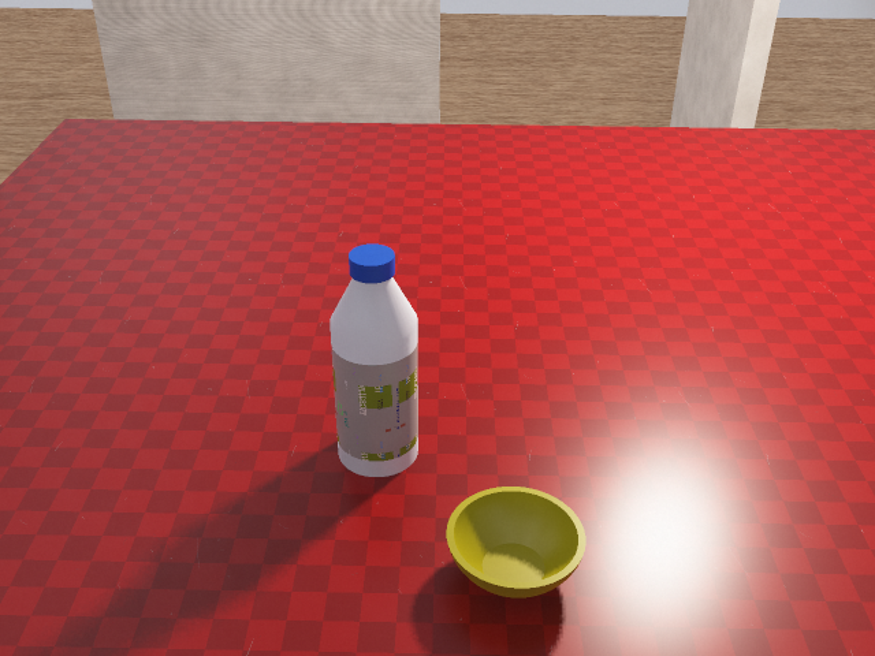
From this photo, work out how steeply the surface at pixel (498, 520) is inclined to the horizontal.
~52 deg
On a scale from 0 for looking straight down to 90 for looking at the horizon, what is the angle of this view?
~57 deg
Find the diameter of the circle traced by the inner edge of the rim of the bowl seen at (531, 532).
~77mm
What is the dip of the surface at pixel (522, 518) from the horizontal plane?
~53 deg
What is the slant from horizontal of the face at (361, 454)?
~89 deg
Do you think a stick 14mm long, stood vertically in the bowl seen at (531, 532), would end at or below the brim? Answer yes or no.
yes
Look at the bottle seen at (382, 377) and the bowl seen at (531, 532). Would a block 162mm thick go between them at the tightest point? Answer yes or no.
no
